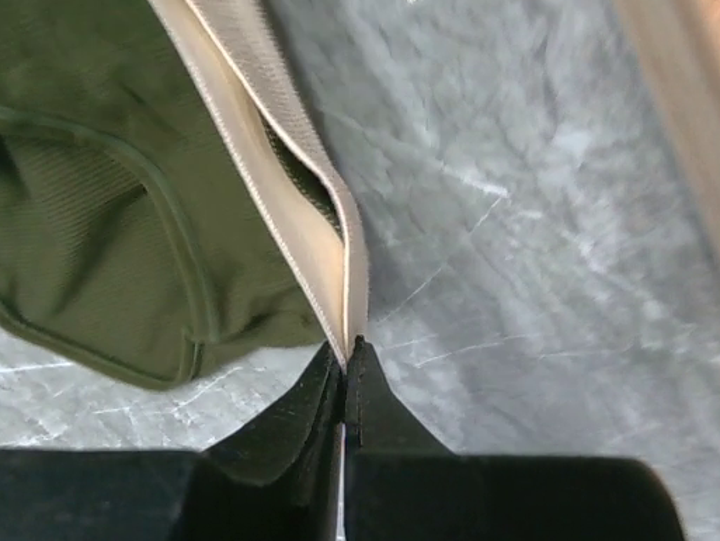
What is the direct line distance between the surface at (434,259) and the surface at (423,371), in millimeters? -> 47 millimeters
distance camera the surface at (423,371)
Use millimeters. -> 221 millimeters
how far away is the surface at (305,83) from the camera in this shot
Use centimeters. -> 19.6 centimeters
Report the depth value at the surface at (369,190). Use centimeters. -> 20.4 centimeters
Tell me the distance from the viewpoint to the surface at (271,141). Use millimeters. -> 150 millimeters
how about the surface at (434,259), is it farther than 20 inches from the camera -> no
